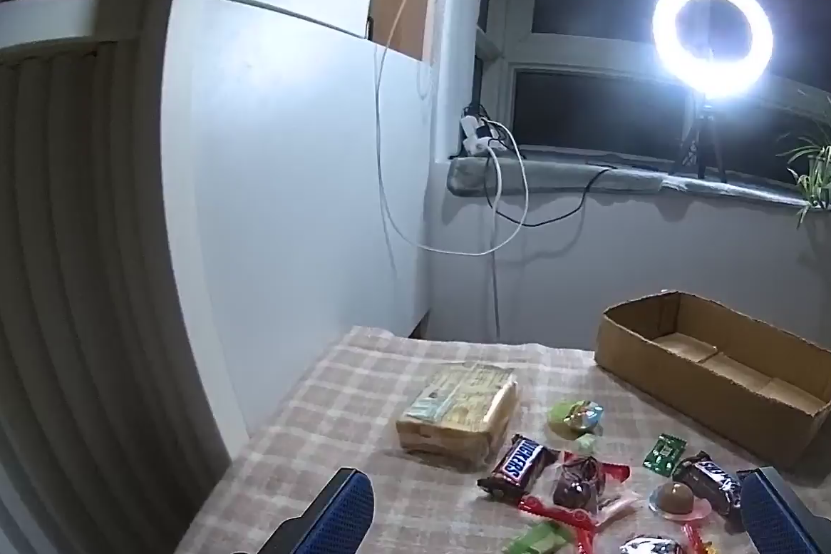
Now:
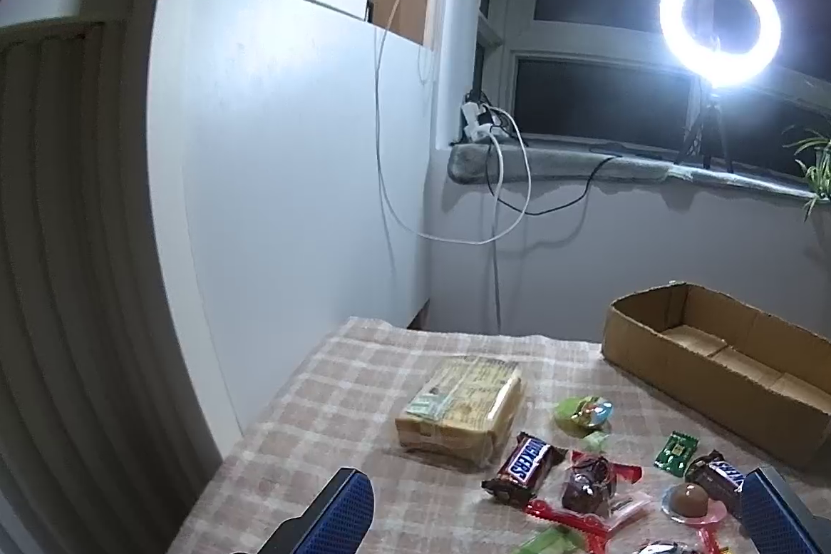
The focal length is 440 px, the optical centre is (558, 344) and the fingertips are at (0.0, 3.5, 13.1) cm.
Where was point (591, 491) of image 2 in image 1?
[580, 488]
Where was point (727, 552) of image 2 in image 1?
[710, 546]
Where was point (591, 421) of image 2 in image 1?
[583, 423]
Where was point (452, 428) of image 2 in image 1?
[449, 429]
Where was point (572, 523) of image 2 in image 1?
[562, 519]
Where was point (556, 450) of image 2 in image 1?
[549, 451]
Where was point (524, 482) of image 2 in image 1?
[518, 480]
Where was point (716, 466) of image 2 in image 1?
[702, 466]
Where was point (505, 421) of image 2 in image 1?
[501, 424]
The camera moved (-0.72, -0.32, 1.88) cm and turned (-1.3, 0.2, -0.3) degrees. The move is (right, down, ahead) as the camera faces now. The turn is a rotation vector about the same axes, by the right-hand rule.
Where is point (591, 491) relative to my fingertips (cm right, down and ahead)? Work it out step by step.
In image 1: (580, 488)
Lens distortion: small
With the camera's turn undone = (580, 488) rotated by (1.3, -0.2, 0.3) degrees = (578, 477)
Parallax in y = 477 − 491 = -14 px
Pixels from centre = 477 − 344 = 133 px
Depth = (focal length × move down − pixels from centre × move ahead) / parallax = (440 × (-0.32) − 133 × 1.88) / (-14) = (-140.8 − 250.04) / (-14) = -390.84 / (-14) = 27.9 cm
Right of the camera ≈ 2.2 cm
Down from the camera ≈ 9.7 cm
From the fingertips = (right, down, depth) − fingertips = (2.2, 9.7, 27.9) − (0.0, 3.5, 13.1) = (2.2, 6.2, 14.8) cm
Would closing now pinch that exact spot? no
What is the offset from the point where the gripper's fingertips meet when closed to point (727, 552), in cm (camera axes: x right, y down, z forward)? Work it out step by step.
In image 1: (710, 546)
Lens distortion: too large to triangulate
Estimated depth ≈ 24.8 cm
Right of the camera ≈ 11.0 cm
Down from the camera ≈ 13.5 cm
From the fingertips = (right, down, depth) − fingertips = (11.0, 13.5, 24.8) − (0.0, 3.5, 13.1) = (11.0, 10.0, 11.7) cm
Would closing now pinch that exact spot? no
